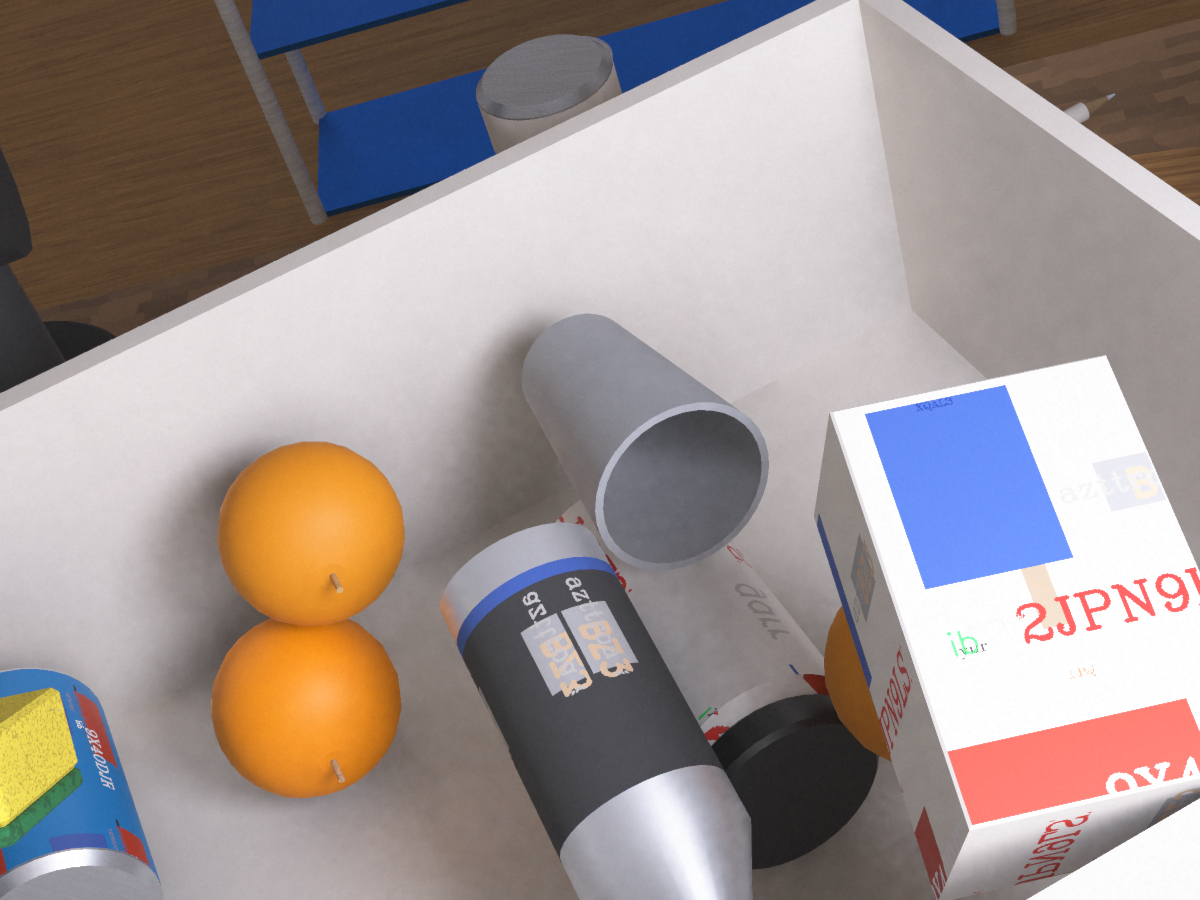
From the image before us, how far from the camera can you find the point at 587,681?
1.907 feet

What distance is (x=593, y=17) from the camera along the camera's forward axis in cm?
252.8

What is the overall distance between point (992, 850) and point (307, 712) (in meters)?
0.30

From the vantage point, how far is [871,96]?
76.8cm

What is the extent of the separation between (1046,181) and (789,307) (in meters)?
0.17

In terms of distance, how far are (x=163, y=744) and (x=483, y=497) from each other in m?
0.17

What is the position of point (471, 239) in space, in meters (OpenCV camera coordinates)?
(-0.051, -0.083, 0.724)

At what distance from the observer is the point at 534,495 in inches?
32.06

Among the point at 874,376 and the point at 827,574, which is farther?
the point at 874,376

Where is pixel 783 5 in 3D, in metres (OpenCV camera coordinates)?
(0.242, -0.586, 2.412)

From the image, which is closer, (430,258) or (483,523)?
(430,258)

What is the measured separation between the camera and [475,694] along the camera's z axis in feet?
2.45

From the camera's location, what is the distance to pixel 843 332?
83.8 centimetres

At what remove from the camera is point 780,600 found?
2.433ft

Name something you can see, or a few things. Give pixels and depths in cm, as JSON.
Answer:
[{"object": "cup", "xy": [665, 469], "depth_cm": 69.8}]

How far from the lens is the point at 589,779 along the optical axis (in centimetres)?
56.7

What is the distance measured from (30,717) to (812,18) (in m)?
0.40

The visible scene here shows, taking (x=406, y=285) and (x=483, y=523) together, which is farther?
(x=483, y=523)
